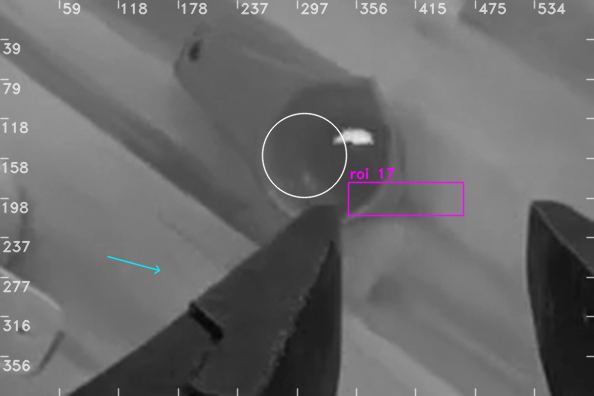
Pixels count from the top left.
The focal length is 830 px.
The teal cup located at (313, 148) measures 6 centimetres across.
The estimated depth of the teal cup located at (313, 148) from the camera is 35 centimetres.
